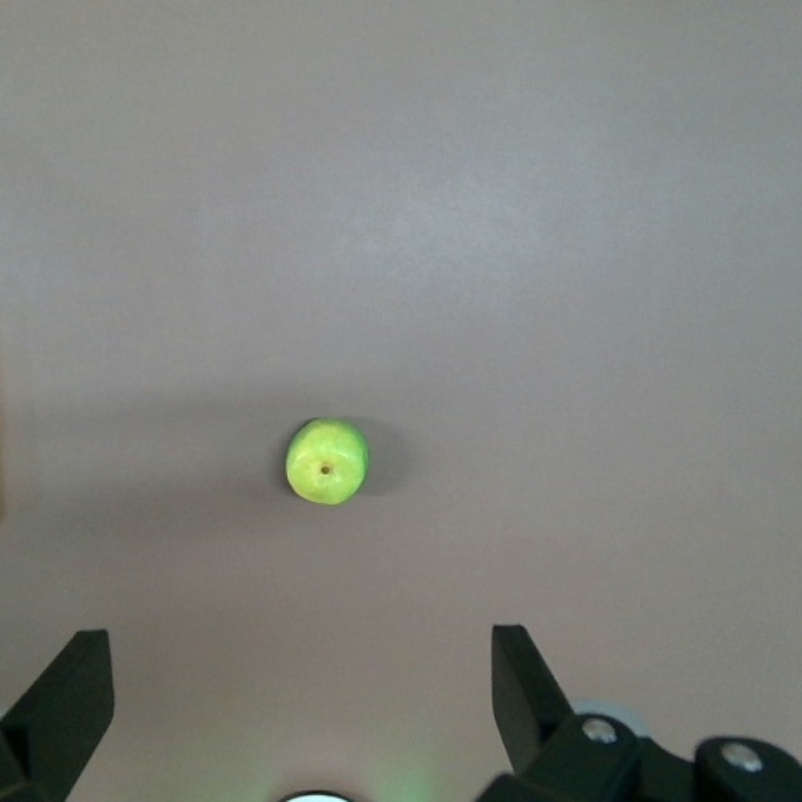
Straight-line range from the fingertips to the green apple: 431 mm.
